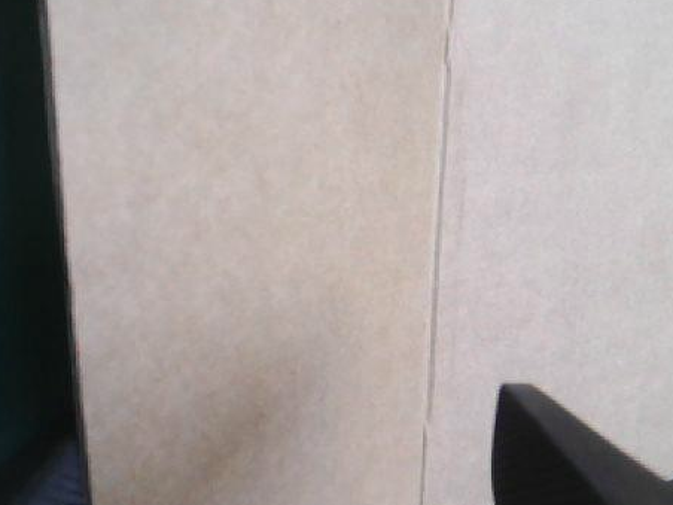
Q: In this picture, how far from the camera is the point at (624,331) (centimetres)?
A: 23.6 cm.
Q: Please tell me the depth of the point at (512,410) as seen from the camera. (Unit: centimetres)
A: 11.0 cm.
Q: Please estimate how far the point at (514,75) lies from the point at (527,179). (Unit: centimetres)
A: 2.8 cm.
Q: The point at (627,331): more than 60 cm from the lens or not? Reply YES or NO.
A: NO.
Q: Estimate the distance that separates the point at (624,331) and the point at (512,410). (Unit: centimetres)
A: 14.1 cm.
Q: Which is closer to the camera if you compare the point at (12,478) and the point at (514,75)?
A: The point at (12,478).
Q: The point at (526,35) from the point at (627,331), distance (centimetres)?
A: 10.4 cm.
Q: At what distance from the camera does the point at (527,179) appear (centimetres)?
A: 19.8 cm.
